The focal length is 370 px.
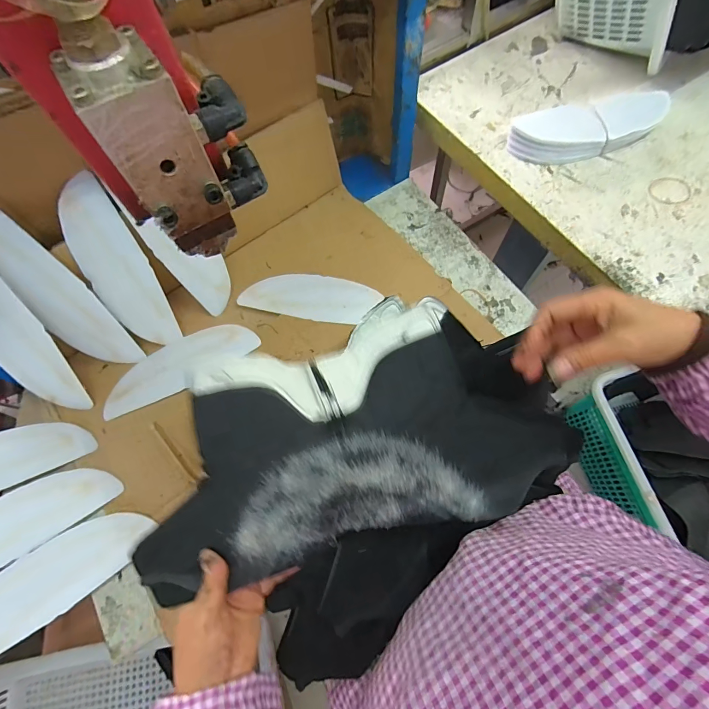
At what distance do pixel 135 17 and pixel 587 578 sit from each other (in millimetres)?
367

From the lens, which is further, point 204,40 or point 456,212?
point 456,212

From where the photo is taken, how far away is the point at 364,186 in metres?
0.626

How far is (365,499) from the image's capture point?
350 mm

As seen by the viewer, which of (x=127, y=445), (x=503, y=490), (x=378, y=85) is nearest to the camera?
(x=503, y=490)

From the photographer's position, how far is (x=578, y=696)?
17.8 centimetres

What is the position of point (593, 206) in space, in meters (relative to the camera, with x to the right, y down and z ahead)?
(0.319, -0.198, 0.488)

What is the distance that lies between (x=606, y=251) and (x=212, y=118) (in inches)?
19.12

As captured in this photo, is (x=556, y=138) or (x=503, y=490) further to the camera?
(x=556, y=138)

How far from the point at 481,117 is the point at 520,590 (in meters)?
0.611

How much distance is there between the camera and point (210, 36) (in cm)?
38.3

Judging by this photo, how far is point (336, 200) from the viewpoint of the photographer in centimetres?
59.5

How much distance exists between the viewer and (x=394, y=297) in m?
0.444

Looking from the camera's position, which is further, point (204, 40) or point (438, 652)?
point (204, 40)

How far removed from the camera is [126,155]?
141 millimetres

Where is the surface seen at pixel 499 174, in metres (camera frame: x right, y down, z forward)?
(0.205, -0.253, 0.515)

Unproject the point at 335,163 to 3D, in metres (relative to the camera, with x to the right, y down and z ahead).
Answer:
(-0.030, -0.302, 0.579)

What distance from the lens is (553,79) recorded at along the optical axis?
23.12 inches

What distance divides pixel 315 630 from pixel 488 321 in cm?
42.0

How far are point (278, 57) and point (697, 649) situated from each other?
1.986 feet

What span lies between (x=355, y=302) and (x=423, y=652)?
38.2 cm

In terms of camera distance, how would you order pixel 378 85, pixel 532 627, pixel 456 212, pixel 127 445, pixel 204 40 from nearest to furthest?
pixel 532 627, pixel 204 40, pixel 127 445, pixel 378 85, pixel 456 212

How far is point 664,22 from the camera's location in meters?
0.500
